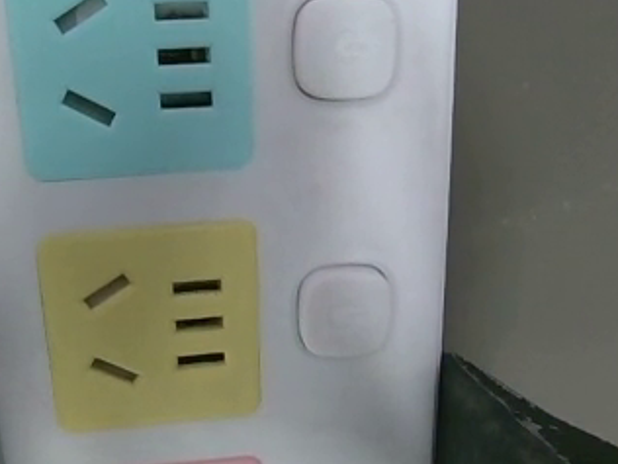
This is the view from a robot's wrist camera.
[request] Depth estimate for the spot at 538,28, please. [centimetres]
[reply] 14.8 cm
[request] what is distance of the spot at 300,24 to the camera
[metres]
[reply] 0.113 m
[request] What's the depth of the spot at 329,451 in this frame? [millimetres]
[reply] 132 mm
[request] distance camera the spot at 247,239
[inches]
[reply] 4.7 in
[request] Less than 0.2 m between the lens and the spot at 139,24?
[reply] Yes
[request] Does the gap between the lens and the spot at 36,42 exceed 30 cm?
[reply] No
